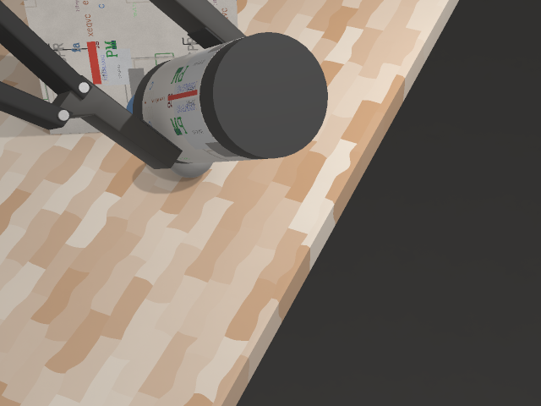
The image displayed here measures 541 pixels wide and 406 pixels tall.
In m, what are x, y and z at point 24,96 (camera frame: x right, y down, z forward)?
(-0.104, -0.045, 0.494)

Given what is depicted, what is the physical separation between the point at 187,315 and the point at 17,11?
401 millimetres

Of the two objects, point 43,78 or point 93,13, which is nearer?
point 43,78

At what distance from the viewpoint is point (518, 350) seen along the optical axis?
76.90 inches

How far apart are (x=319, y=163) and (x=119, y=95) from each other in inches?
6.51

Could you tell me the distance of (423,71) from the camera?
248.4 cm

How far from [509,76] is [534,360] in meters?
0.750

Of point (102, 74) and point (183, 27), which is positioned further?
point (102, 74)

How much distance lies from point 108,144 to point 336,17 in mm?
251

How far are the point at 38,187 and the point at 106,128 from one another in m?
0.395

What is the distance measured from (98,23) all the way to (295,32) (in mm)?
224

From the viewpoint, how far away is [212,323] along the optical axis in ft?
2.634

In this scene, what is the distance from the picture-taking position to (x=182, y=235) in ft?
2.830

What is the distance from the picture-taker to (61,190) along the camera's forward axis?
0.899m

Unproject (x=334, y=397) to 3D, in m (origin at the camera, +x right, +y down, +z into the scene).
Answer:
(0.103, 0.314, 1.893)

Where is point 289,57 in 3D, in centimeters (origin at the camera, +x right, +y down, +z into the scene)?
(0.8, -5.9, 47.6)

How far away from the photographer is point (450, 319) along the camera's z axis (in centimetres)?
200.4

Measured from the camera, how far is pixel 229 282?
83.0cm

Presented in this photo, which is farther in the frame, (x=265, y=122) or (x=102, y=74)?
(x=102, y=74)

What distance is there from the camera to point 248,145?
46.9 centimetres

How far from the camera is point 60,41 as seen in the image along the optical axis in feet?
2.889

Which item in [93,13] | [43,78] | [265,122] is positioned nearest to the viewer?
[265,122]

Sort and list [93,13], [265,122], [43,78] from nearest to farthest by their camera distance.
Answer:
[265,122] < [43,78] < [93,13]
